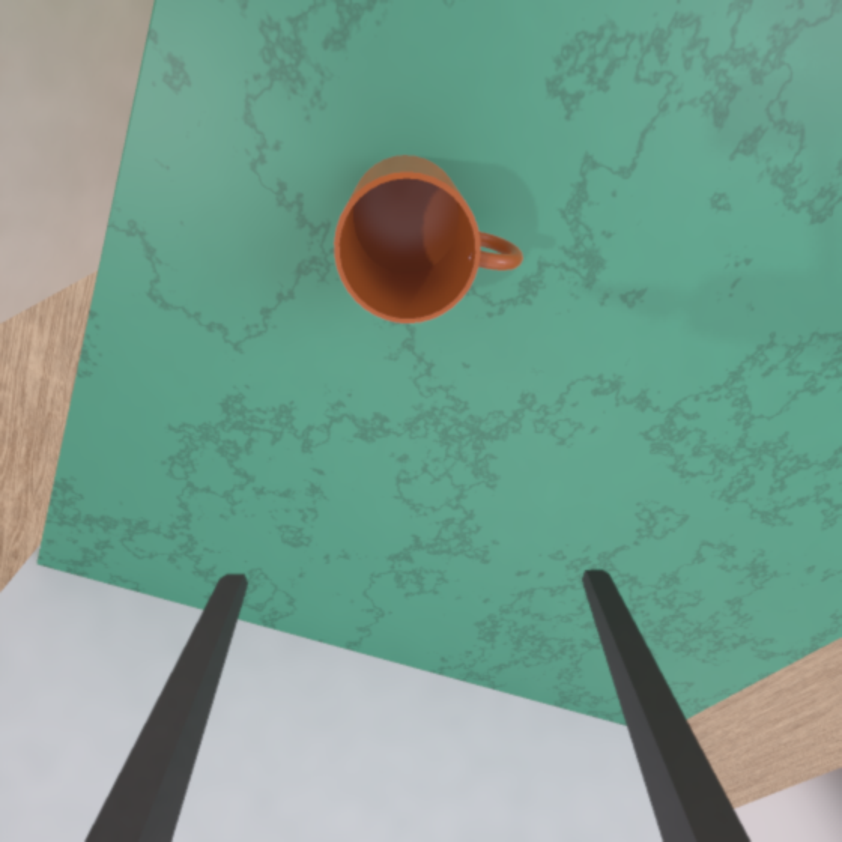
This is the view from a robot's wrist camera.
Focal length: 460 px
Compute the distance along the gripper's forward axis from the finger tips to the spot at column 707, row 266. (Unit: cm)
Approximately 31 centimeters
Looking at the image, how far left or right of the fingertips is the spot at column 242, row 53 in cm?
11 centimeters left
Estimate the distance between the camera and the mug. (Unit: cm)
Approximately 36 centimeters
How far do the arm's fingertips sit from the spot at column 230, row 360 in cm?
Approximately 36 centimeters
